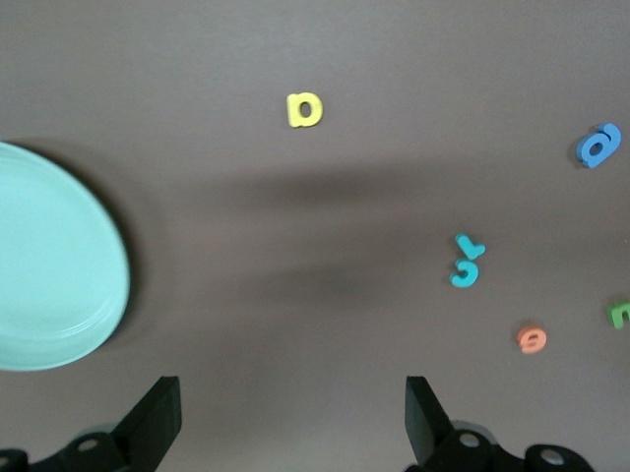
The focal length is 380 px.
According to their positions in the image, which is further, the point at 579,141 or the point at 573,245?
the point at 573,245

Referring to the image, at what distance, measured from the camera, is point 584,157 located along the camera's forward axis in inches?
12.03

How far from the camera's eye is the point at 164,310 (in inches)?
13.57

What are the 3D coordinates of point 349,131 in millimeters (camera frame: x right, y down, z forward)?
(25, -86, 300)

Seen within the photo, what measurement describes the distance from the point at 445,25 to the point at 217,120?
0.605 feet

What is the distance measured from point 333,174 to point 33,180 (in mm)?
235

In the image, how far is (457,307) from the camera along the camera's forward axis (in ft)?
1.16

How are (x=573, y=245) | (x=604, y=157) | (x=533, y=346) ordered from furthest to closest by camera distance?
(x=533, y=346) > (x=573, y=245) > (x=604, y=157)

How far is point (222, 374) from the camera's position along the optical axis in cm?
36.9

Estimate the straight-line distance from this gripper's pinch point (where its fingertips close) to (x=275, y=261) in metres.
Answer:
0.18

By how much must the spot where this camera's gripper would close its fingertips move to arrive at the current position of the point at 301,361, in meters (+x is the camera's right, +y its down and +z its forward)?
(-0.005, 0.055, 0.204)

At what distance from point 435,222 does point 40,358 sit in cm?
36.4

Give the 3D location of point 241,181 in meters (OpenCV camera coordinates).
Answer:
(-0.062, -0.048, 0.310)

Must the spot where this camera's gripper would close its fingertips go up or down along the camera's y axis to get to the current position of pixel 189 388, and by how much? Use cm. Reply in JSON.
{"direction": "down", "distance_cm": 8.4}

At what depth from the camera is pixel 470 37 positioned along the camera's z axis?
281mm

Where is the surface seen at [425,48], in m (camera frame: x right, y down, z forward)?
(0.080, -0.143, 0.283)

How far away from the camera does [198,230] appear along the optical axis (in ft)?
1.05

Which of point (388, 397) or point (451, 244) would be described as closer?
point (451, 244)

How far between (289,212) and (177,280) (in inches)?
4.62

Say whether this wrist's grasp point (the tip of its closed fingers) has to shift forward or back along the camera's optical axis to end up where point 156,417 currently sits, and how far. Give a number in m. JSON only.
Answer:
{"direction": "back", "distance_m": 0.037}

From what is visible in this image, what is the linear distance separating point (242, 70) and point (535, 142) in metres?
0.24

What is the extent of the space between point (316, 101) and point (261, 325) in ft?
0.66

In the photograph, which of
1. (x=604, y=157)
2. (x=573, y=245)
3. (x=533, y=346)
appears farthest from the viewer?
(x=533, y=346)

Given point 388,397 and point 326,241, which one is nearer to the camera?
point 326,241

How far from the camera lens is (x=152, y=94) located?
0.29m

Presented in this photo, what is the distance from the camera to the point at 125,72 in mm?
281

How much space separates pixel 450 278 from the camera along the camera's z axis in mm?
343
